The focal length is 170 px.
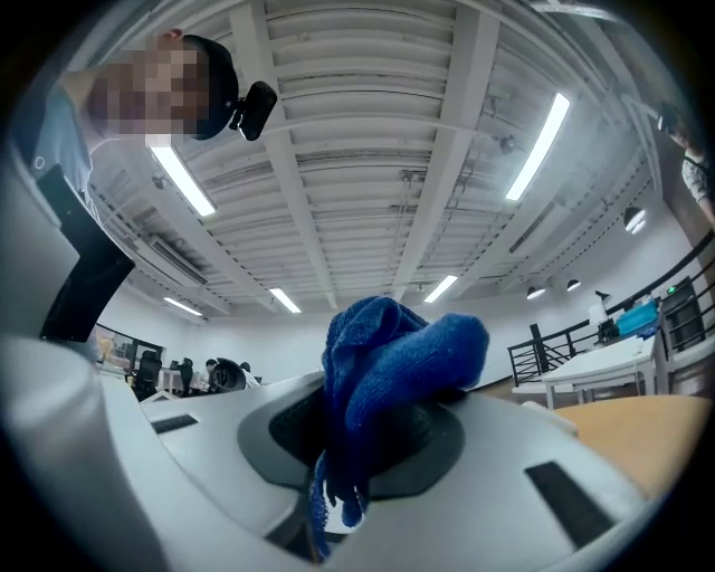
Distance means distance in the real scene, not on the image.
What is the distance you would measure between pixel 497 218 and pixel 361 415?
3296mm

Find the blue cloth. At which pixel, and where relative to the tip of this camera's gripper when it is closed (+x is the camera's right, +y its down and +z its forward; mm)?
(385, 370), offset (20, -14, -36)

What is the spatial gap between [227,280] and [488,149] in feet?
16.325

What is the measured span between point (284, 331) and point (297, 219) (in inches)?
119.58

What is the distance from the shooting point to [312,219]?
2.071m

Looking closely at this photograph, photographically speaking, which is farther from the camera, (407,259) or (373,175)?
(407,259)

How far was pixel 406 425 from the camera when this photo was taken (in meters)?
0.068

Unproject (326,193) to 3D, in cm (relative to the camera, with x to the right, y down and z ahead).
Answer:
(-34.4, -104.8, 181.0)

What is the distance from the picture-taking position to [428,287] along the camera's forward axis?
3840 millimetres

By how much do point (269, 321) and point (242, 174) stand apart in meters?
3.514

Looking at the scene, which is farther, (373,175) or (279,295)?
(279,295)

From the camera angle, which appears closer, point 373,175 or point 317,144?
point 317,144

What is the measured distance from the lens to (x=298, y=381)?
8.3 cm

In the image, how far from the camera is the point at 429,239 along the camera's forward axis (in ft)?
7.180

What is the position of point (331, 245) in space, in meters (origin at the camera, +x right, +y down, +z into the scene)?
(-0.396, -0.612, 2.601)

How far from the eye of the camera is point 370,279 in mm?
3656

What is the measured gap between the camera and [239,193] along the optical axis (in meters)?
1.653

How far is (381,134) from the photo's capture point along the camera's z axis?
1264 millimetres
